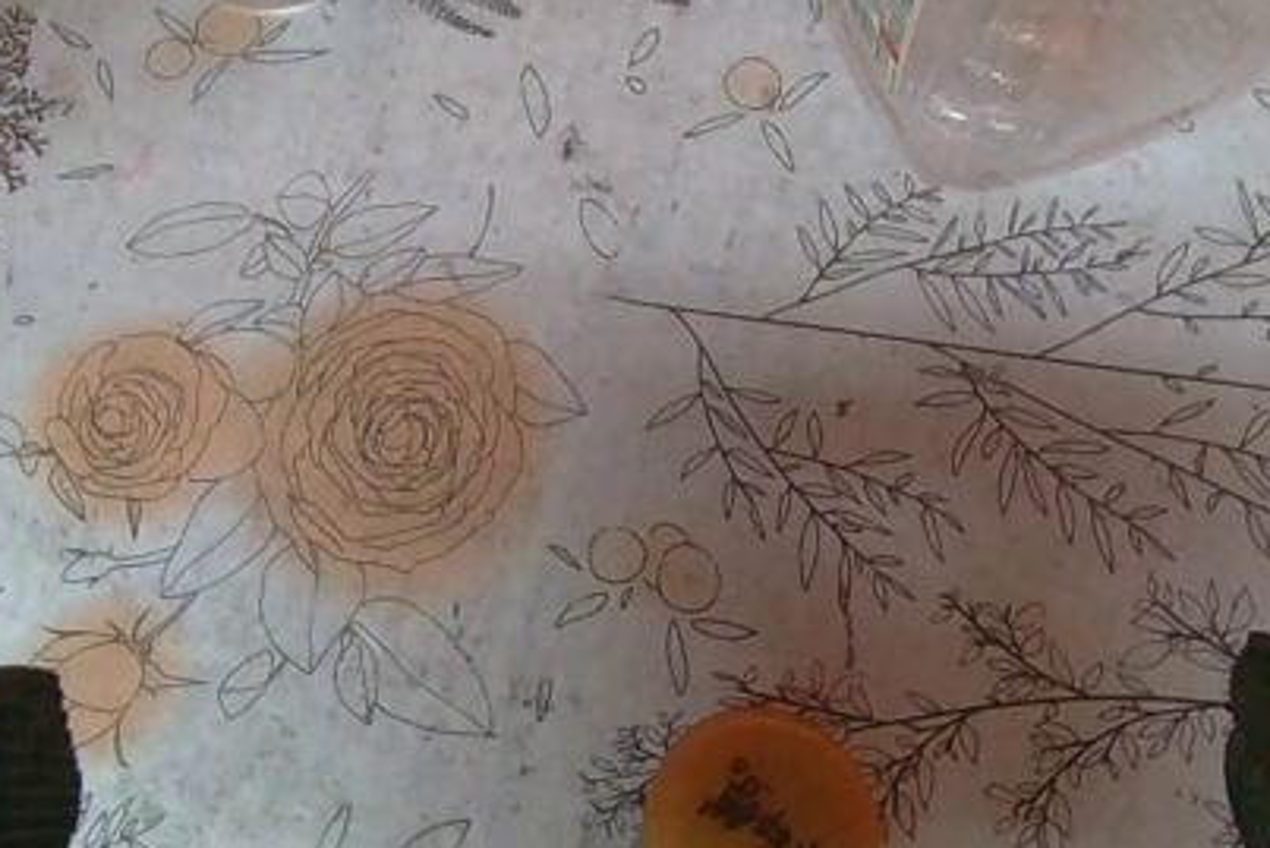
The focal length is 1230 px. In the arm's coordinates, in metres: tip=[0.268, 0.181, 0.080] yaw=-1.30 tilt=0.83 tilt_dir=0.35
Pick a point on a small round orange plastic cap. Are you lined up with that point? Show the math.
Small round orange plastic cap: at (764, 830)
Where the gripper would land if it went straight down: (689, 738)
Error right in the picture ≈ 0.009 m
Error up in the picture ≈ -0.011 m
Picture right, in the arm's axes = (cos(yaw), sin(yaw)) = (cos(-1.30), sin(-1.30)) = (0.267, -0.964)
Picture up, in the arm's axes = (-sin(yaw), cos(yaw)) = (0.964, 0.267)
Move = error right * picture right + error up * picture up = 0.009 * (0.267, -0.964) + (-0.011) * (0.964, 0.267) = (-0.008, -0.012) m
Goal = tip + move = (0.268, 0.181) + (-0.008, -0.012) = (0.260, 0.169) m
Length of the move = sqrt((-0.008)^2 + (-0.012)^2) = 0.014 m
Lined up (within 0.02 m)? 0.014 < 0.02, so yes
